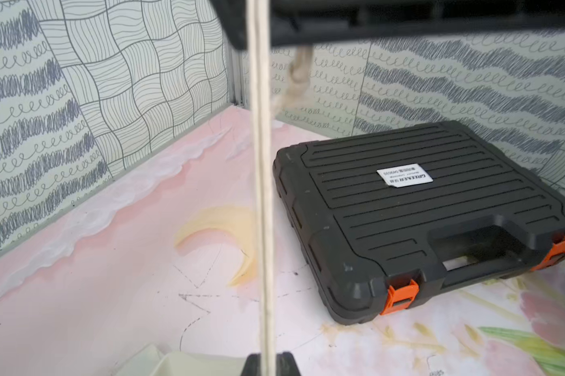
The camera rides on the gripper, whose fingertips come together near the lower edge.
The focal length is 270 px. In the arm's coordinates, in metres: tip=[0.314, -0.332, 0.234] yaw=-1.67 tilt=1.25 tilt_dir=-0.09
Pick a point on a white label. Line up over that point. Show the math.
White label: at (409, 174)
Spot straight below the gripper: (270, 368)
Error right in the picture ≈ 0.202 m
Error up in the picture ≈ 0.294 m
Picture right, in the arm's axes = (cos(yaw), sin(yaw)) = (cos(-1.67), sin(-1.67)) = (-0.099, -0.995)
Picture up, in the arm's axes = (-sin(yaw), cos(yaw)) = (0.995, -0.099)
Move = error right * picture right + error up * picture up = 0.202 * (-0.099, -0.995) + 0.294 * (0.995, -0.099) = (0.273, -0.230) m
New position = tip + move = (0.314, -0.332) + (0.273, -0.230) = (0.587, -0.562) m
Distance to move = sqrt(0.273^2 + (-0.230)^2) = 0.357 m
Lined up to begin with (within 0.02 m)? 0.357 >= 0.02, so no
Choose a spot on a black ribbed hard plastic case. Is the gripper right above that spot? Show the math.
Black ribbed hard plastic case: at (484, 219)
Spot straight below the gripper: (270, 368)
Error right in the picture ≈ 0.269 m
Error up in the picture ≈ 0.209 m
Picture right, in the arm's axes = (cos(yaw), sin(yaw)) = (cos(-1.67), sin(-1.67)) = (-0.099, -0.995)
Picture up, in the arm's axes = (-sin(yaw), cos(yaw)) = (0.995, -0.099)
Move = error right * picture right + error up * picture up = 0.269 * (-0.099, -0.995) + 0.209 * (0.995, -0.099) = (0.181, -0.288) m
New position = tip + move = (0.314, -0.332) + (0.181, -0.288) = (0.495, -0.620) m
Distance to move = sqrt(0.181^2 + (-0.288)^2) = 0.340 m
Lined up (within 0.02 m)? 0.340 >= 0.02, so no
